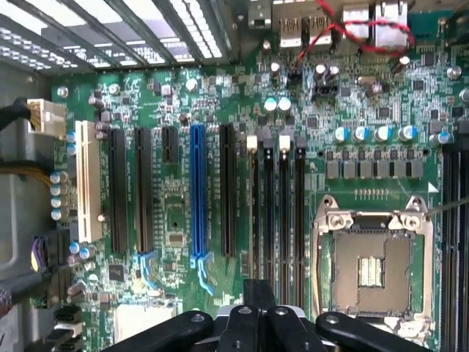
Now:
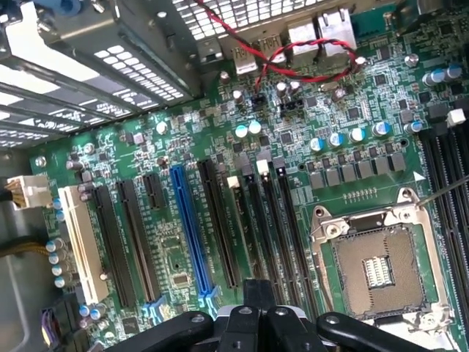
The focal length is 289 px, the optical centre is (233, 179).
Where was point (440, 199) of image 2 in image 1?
[449, 214]
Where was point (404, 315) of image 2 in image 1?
[386, 319]
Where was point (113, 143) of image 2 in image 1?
[139, 89]
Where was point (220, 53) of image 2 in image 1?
[269, 20]
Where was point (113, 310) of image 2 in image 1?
[103, 254]
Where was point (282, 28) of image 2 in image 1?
[337, 9]
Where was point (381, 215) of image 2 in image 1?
[387, 217]
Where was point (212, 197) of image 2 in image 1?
[227, 163]
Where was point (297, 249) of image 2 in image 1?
[298, 233]
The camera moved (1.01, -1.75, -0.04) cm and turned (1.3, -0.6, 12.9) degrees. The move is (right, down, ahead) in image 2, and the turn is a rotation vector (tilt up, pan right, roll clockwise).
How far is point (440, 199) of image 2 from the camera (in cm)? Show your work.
Match in image 1: (449, 214)
Lens distortion: small
With the camera's turn undone = (449, 214) rotated by (-1.3, 0.6, -12.9) degrees = (457, 171)
Shift in y = 171 − 199 = -28 px
Pixels from centre = 171 − 179 = -8 px
Depth = (focal length × move down − pixels from centre × move ahead) ÷ shift = (289 × (-1.75) − (-8) × (-0.04)) ÷ (-28) = (-505.75 − 0.32) ÷ (-28) = -506.07 ÷ (-28) = 18.1 cm
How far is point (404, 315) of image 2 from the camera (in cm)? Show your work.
Match in image 1: (386, 319)
Lens distortion: small
With the camera's turn undone = (386, 319) rotated by (-1.3, 0.6, -12.9) degrees = (420, 289)
Shift in y = 289 − 315 = -26 px
Pixels from centre = 289 − 179 = 110 px
Depth = (focal length × move down − pixels from centre × move ahead) ÷ shift = (289 × (-1.75) − 110 × (-0.04)) ÷ (-26) = (-505.75 − (-4.4)) ÷ (-26) = -501.35 ÷ (-26) = 19.3 cm
